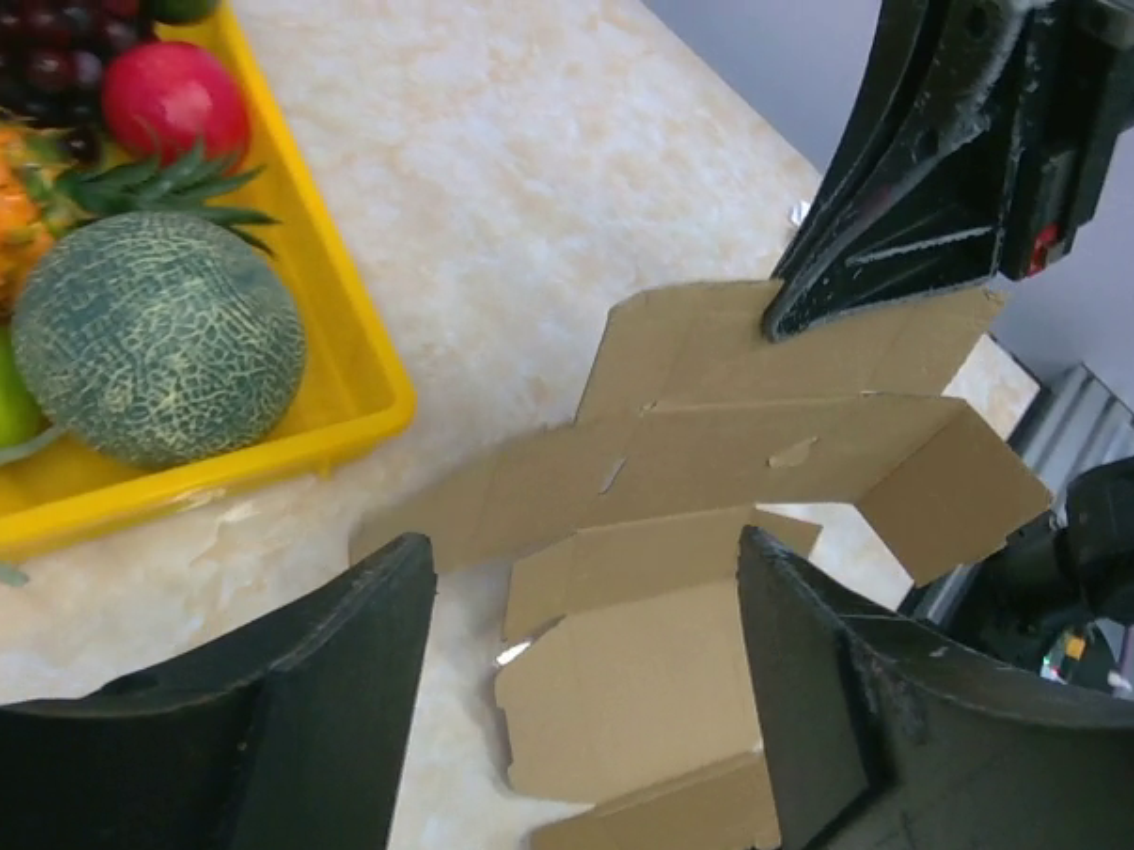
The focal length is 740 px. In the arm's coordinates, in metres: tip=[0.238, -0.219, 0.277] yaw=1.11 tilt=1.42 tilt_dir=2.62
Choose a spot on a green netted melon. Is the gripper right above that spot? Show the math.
Green netted melon: at (160, 333)
Going straight down, the gripper lands at: (407, 747)
Gap right in the image ≈ -0.130 m
Gap up in the image ≈ 0.130 m
Image right, in the arm's axes = (cos(yaw), sin(yaw)) = (cos(1.11), sin(1.11)) = (0.445, 0.896)
Image up, in the arm's axes = (-sin(yaw), cos(yaw)) = (-0.896, 0.445)
Move = gap right × image right + gap up × image up = -0.130 × (0.445, 0.896) + 0.130 × (-0.896, 0.445) = (-0.174, -0.059) m
Goal = tip + move = (0.238, -0.219) + (-0.174, -0.059) = (0.064, -0.278) m
Distance to move = √((-0.174)² + (-0.059)²) = 0.184 m
Lined up (within 0.02 m)? 0.184 ≥ 0.02, so no
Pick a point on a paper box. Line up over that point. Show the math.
Paper box: at (704, 424)
Going straight down, the gripper lands at: (407, 747)
Gap right in the image ≈ 0.086 m
Gap up in the image ≈ 0.105 m
Image right, in the arm's axes = (cos(yaw), sin(yaw)) = (cos(1.11), sin(1.11)) = (0.445, 0.896)
Image up, in the arm's axes = (-sin(yaw), cos(yaw)) = (-0.896, 0.445)
Move = gap right × image right + gap up × image up = 0.086 × (0.445, 0.896) + 0.105 × (-0.896, 0.445) = (-0.056, 0.124) m
Goal = tip + move = (0.238, -0.219) + (-0.056, 0.124) = (0.182, -0.095) m
Distance to move = √((-0.056)² + 0.124²) = 0.136 m
Lined up before moving (within 0.02 m)? 0.136 ≥ 0.02, so no
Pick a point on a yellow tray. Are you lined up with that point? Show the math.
Yellow tray: at (113, 499)
Going straight down, the gripper lands at: (407, 747)
Gap right in the image ≈ -0.142 m
Gap up in the image ≈ 0.080 m
Image right, in the arm's axes = (cos(yaw), sin(yaw)) = (cos(1.11), sin(1.11)) = (0.445, 0.896)
Image up, in the arm's axes = (-sin(yaw), cos(yaw)) = (-0.896, 0.445)
Move = gap right × image right + gap up × image up = -0.142 × (0.445, 0.896) + 0.080 × (-0.896, 0.445) = (-0.135, -0.092) m
Goal = tip + move = (0.238, -0.219) + (-0.135, -0.092) = (0.103, -0.311) m
Distance to move = √((-0.135)² + (-0.092)²) = 0.163 m
Lined up (within 0.02 m)? 0.163 ≥ 0.02, so no
